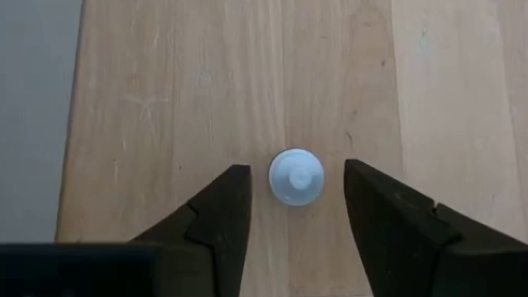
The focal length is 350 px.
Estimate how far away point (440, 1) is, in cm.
14.8
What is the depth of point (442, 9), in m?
0.15
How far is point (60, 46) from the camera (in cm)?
14.5
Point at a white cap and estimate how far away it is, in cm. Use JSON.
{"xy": [296, 172], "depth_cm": 10.1}
